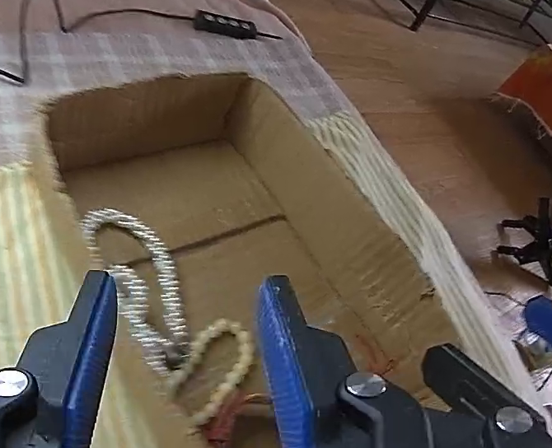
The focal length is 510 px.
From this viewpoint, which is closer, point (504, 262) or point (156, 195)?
point (156, 195)

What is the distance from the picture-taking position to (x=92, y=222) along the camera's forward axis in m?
0.28

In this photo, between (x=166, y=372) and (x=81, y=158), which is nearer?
(x=166, y=372)

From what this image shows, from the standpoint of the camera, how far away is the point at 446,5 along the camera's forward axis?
6.812ft

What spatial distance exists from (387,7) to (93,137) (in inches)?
67.10

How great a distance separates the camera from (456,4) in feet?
7.15

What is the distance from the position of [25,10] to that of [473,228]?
995 mm

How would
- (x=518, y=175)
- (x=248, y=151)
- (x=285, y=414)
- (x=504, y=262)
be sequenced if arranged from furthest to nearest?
(x=518, y=175) → (x=504, y=262) → (x=248, y=151) → (x=285, y=414)

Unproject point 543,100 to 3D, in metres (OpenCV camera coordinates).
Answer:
(0.878, -0.361, 1.443)

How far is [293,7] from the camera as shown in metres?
1.42

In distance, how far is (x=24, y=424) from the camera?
0.07m

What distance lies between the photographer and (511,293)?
1013 millimetres

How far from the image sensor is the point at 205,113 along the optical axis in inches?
14.01

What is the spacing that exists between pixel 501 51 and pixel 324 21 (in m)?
1.13

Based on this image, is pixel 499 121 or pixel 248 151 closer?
pixel 248 151

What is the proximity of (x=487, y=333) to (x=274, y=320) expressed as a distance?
0.34 meters

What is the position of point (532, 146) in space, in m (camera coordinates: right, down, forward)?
(0.882, -0.231, 1.556)

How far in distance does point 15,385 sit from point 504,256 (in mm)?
1162

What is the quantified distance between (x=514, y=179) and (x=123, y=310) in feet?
4.39

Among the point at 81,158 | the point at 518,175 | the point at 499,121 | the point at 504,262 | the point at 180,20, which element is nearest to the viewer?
the point at 81,158

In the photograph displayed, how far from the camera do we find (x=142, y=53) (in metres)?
0.43

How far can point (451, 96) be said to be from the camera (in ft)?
4.86

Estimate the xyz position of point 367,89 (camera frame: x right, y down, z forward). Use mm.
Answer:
(246, -341, 1275)
